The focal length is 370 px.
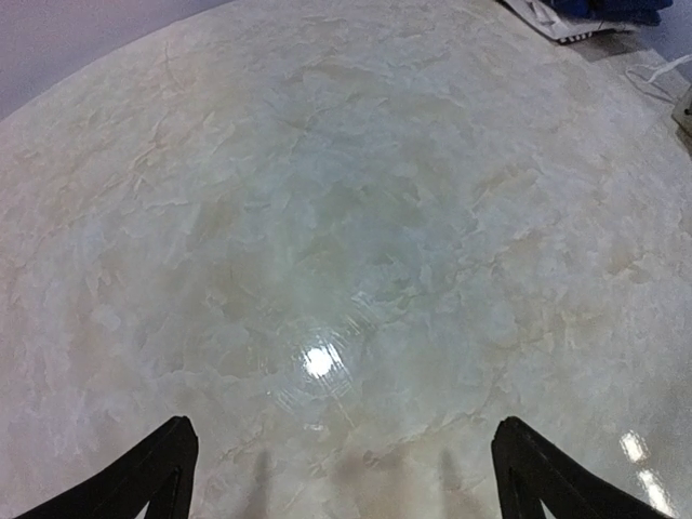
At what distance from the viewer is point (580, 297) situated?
21.3 centimetres

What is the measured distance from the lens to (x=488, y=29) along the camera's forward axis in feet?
1.146

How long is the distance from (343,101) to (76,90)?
30.4 centimetres

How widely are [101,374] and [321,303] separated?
5.86 inches

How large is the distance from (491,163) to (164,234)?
24.2 centimetres

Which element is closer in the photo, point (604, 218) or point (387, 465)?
point (387, 465)

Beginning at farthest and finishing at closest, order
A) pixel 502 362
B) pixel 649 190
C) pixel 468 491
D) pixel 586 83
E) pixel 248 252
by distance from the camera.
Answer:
pixel 586 83 > pixel 649 190 > pixel 248 252 > pixel 502 362 > pixel 468 491

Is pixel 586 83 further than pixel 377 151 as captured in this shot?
Yes

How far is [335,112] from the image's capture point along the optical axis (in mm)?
278

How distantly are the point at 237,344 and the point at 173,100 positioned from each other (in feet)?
0.755

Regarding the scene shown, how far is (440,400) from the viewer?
0.617 feet

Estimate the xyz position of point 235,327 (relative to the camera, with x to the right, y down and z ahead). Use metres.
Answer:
(-0.063, 0.042, 0.205)

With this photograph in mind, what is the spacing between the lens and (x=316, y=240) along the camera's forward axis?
229 millimetres

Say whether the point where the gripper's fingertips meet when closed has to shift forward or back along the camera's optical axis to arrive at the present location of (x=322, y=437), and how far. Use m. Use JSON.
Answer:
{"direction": "forward", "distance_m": 0.087}

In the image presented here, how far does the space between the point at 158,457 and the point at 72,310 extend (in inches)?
7.69

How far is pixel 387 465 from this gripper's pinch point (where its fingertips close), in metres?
0.103

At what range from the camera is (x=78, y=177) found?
0.832ft

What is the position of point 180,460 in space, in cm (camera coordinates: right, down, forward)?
(-4.4, 5.5, 8.2)

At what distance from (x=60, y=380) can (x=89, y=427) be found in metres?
0.040

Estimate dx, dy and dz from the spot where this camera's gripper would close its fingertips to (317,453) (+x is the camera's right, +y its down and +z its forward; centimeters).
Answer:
(-1.4, 5.3, 8.3)

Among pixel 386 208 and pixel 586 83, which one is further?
pixel 586 83

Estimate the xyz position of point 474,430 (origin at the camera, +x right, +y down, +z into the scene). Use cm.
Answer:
(7.3, 9.8, 18.0)

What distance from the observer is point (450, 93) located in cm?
29.2

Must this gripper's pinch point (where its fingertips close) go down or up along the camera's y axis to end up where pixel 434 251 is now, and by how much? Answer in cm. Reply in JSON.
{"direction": "up", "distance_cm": 5.4}

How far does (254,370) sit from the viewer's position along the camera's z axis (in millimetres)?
194

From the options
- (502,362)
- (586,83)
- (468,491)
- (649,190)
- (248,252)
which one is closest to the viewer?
(468,491)

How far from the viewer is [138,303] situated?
0.686 feet
